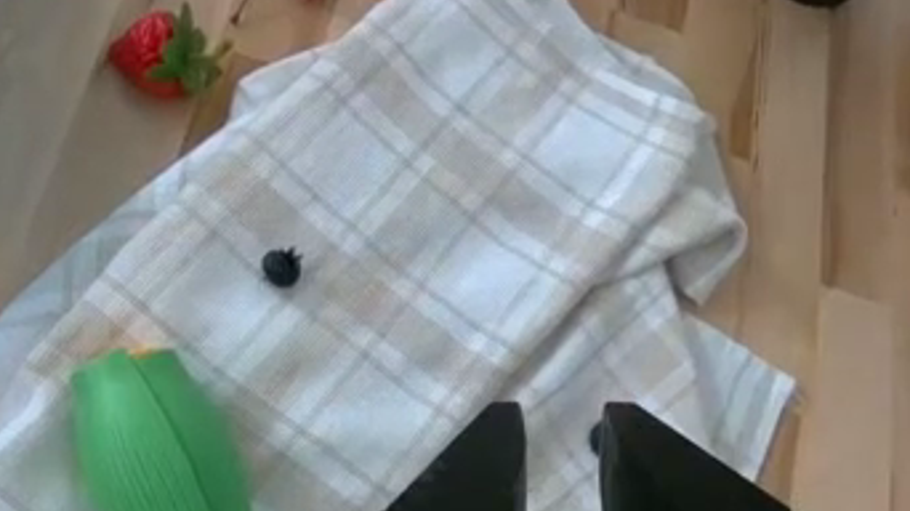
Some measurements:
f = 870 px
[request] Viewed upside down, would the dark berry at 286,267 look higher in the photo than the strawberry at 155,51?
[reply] Yes
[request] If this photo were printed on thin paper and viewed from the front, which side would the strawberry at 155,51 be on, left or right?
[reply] Left
